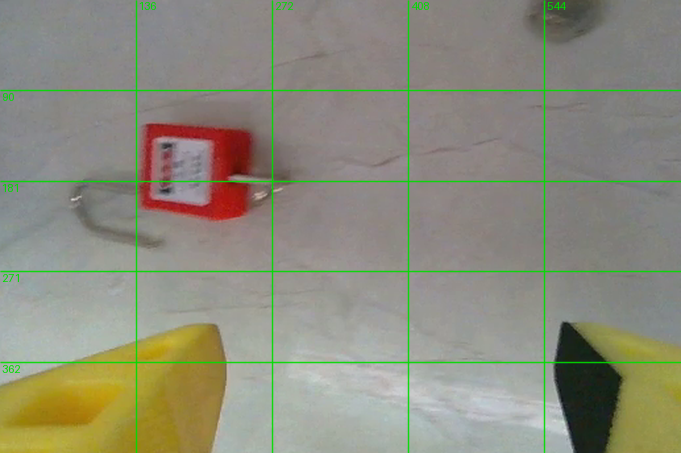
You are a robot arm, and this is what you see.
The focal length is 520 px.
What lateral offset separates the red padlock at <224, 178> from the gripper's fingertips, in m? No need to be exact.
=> left 0.07
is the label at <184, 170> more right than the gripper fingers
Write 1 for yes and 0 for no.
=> 0
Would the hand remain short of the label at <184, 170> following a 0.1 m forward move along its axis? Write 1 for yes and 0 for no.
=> 1
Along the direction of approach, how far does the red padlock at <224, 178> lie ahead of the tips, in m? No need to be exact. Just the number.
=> 0.12
